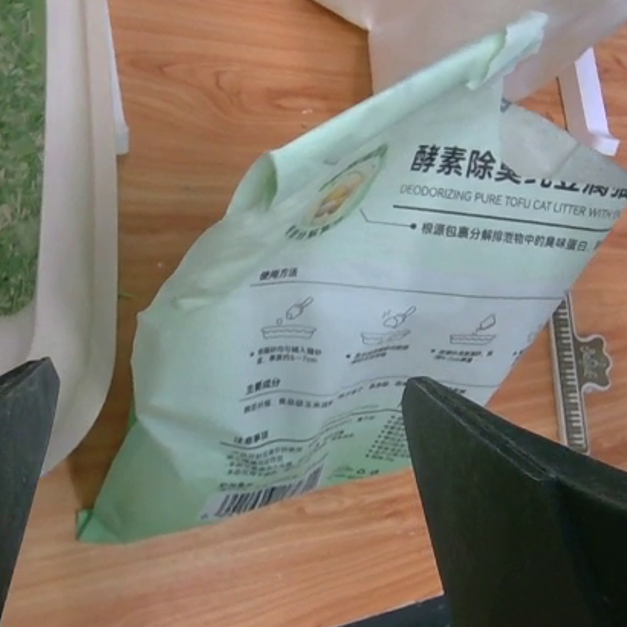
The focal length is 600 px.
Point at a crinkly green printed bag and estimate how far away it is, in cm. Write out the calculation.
Position in the image: (407, 243)
Edge pixels: (133, 420), (611, 162)
Apparent size = sqrt((611 - 133)^2 + (420 - 162)^2) = 543 px
Real size ≈ 23.4 cm
Distance = focal length * real size / apparent size = 600 * 23.4 / 543 = 25.9 cm
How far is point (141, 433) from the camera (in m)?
0.268
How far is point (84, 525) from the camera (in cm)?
32.6
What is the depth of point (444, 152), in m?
0.240
